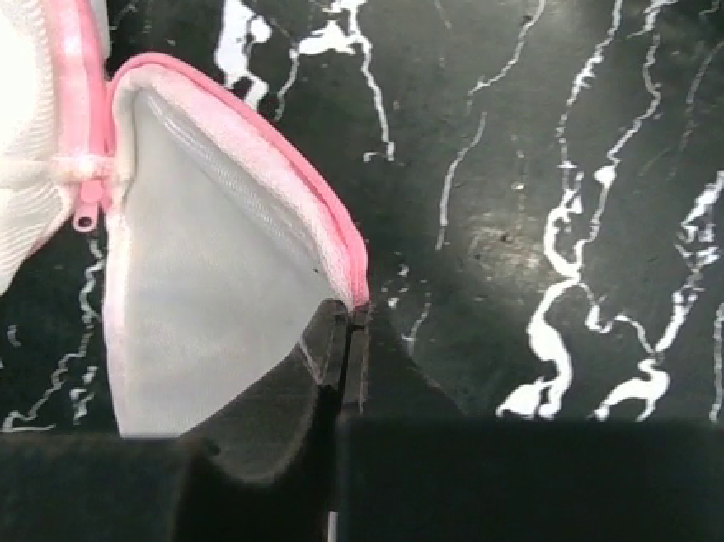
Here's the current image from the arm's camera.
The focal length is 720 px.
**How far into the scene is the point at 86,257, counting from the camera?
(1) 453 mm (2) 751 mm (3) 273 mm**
(3)

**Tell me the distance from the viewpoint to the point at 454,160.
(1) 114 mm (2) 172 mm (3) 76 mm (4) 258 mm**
(4)

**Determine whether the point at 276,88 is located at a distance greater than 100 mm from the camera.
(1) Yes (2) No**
(1)

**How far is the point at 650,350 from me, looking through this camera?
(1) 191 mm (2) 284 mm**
(2)

